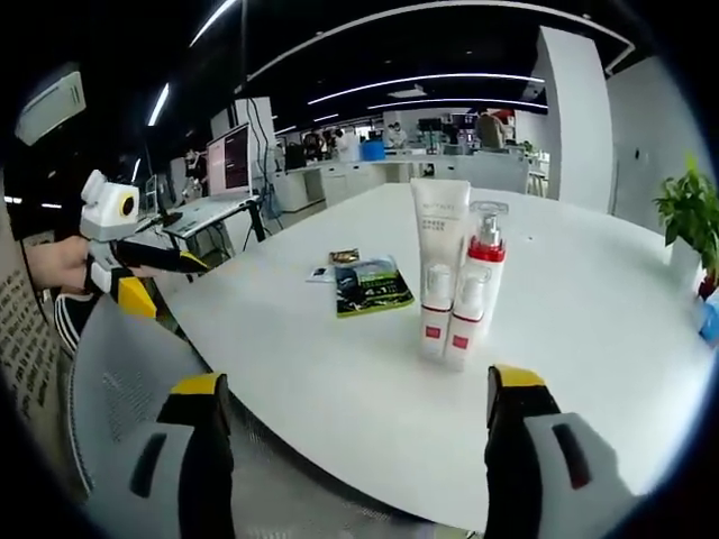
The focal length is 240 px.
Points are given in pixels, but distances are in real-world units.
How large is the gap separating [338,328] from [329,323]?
1.8 centimetres

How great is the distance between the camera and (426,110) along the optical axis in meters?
4.48

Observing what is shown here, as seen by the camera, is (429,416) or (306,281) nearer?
(429,416)

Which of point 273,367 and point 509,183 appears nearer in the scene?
point 273,367

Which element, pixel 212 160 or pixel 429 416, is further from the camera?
pixel 212 160

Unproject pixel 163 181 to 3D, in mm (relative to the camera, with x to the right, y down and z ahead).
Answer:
(-3894, -1748, 3314)

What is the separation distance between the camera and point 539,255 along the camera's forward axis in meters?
0.40

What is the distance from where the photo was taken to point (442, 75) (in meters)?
3.25

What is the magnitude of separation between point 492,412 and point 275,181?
160.49 inches

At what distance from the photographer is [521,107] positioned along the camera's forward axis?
3.38m

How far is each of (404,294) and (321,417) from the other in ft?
0.73

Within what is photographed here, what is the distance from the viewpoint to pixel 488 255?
0.643ft

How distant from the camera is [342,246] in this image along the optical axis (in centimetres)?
55.9

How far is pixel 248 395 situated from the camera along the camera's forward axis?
228mm

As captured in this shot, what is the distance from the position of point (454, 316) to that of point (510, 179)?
115.5cm

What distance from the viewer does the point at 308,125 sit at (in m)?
4.95

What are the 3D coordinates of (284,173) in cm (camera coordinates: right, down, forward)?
(-115.0, -150.4, 341.9)
